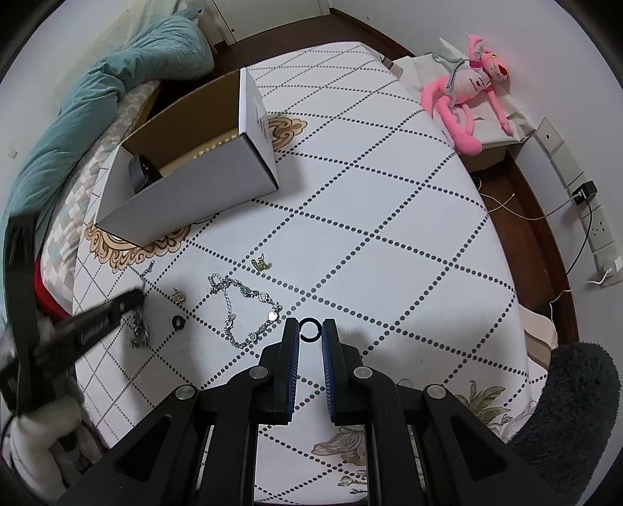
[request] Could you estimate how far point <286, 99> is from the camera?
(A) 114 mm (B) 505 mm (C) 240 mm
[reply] (C) 240 mm
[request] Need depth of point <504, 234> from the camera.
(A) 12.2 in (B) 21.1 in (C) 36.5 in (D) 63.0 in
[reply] (B) 21.1 in
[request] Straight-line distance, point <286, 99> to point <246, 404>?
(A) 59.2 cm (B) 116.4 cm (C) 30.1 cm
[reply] (C) 30.1 cm
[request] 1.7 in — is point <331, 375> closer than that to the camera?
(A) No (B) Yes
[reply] (A) No
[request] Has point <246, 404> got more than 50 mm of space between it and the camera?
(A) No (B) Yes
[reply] (B) Yes
